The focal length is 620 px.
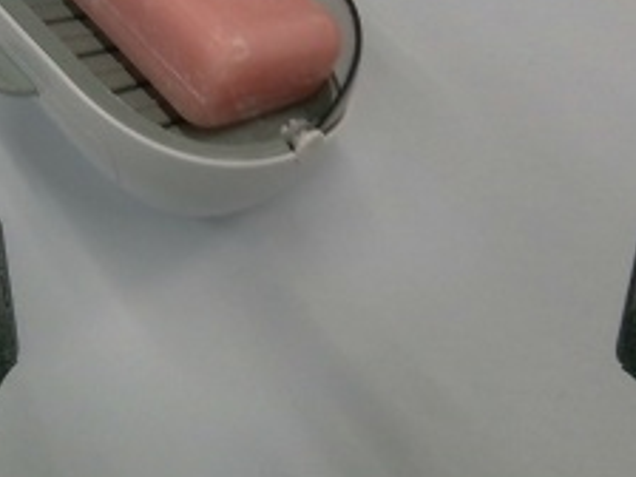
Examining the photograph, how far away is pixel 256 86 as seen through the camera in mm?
164

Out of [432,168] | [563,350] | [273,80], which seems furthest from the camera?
[432,168]

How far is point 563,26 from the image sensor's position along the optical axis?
23.9 centimetres

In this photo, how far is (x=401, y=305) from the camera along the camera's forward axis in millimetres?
191

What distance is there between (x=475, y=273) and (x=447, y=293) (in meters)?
0.01

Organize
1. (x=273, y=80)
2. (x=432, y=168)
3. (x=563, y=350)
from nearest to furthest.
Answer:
(x=273, y=80), (x=563, y=350), (x=432, y=168)

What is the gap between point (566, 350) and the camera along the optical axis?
188 mm

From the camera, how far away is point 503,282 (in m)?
0.20

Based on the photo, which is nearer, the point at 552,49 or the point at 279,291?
the point at 279,291

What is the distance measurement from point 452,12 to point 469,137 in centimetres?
5.7

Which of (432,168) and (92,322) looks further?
(432,168)

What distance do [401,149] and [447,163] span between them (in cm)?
1.6

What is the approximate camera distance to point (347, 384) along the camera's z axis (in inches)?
7.11

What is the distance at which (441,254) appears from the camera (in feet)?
0.65

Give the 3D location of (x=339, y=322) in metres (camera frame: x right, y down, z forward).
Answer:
(0.006, 0.025, 0.188)

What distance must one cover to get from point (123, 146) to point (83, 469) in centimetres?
8.9

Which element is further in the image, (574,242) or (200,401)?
(574,242)

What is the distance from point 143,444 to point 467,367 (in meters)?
0.09

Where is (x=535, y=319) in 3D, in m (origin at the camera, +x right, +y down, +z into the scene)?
(0.064, 0.024, 0.192)

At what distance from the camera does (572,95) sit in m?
0.23

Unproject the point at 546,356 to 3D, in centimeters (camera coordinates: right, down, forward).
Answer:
(6.6, 3.4, 18.8)

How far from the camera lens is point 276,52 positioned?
0.16m

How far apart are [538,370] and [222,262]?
3.86 inches
